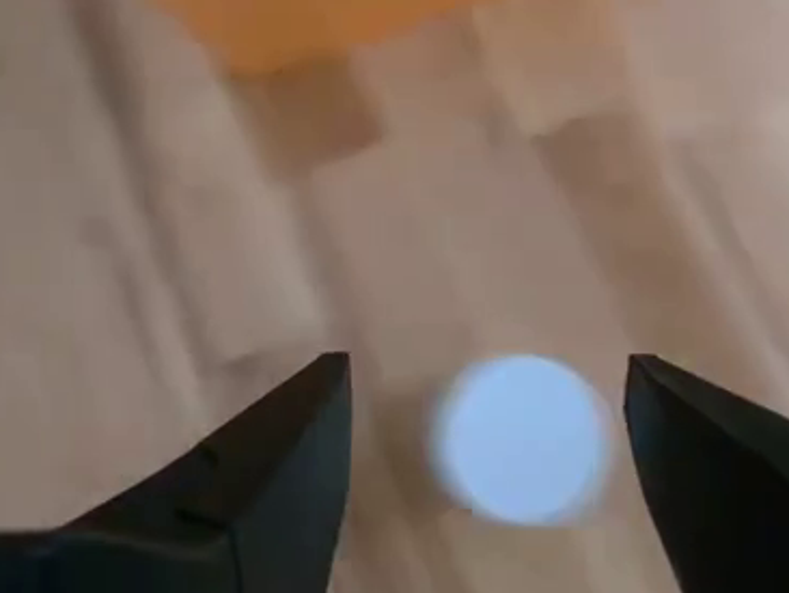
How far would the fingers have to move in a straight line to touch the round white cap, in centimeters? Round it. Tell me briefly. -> 5 centimeters away.
